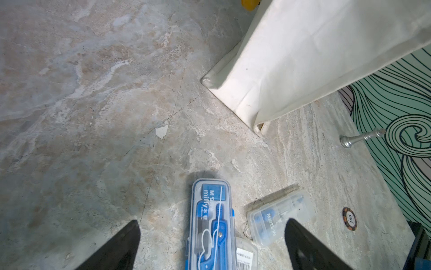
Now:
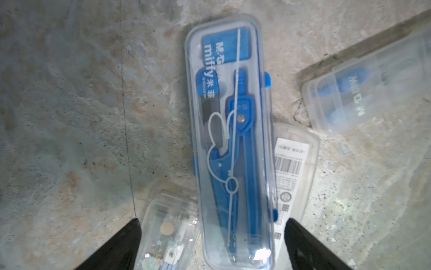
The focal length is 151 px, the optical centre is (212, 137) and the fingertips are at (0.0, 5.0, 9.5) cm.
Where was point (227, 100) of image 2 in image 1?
[212, 221]
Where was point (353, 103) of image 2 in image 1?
[270, 228]
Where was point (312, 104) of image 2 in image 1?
[252, 226]
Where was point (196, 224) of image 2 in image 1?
out of view
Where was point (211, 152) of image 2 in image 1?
[201, 257]
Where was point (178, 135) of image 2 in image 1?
[174, 241]
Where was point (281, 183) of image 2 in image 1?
out of view
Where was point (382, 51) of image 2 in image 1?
[277, 203]
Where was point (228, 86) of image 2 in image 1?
[214, 213]
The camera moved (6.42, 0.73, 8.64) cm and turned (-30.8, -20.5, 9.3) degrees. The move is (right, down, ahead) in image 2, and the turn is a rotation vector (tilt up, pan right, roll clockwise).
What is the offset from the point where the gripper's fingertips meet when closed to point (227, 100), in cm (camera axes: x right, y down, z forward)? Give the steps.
In image 1: (212, 221)
Lens distortion: small
Corrected for the turn = (212, 221) rotated by (30.8, 20.5, -9.3) degrees = (273, 129)
Parallax in x = 273 - 227 = 46 px
Pixels from centre = 273 - 212 = 61 px
Depth = (focal length × move right - pixels from centre × move ahead) / parallax = (151 × 6.42 - 61 × 8.64) / 46 = (969.42 - 527.04) / 46 = 442.38 / 46 = 9.6 cm
Right of the camera ≈ 0.9 cm
Down from the camera ≈ -2.2 cm
From the fingertips = (right, down, depth) - fingertips = (0.9, -2.2, 9.6) - (0.0, 5.0, 9.5) = (0.9, -7.2, 0.1) cm
Between the fingers? no
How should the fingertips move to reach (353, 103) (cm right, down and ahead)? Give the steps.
In image 1: (270, 228)
Lens distortion: small, but non-square pixels can throw off triangulation
Depth by eye ≈ 10.7 cm
Right of the camera = (x - centre x) × depth / focal length = (353 - 212) × 10.7 / 151 = 10.0 cm
Down from the camera = (y - centre y) × depth / focal length = (103 - 137) × 10.7 / 151 = -2.4 cm
From the fingertips = (right, down, depth) - fingertips = (10.0, -2.4, 10.7) - (0.0, 5.0, 9.5) = (10.0, -7.4, 1.2) cm
Between the fingers? no
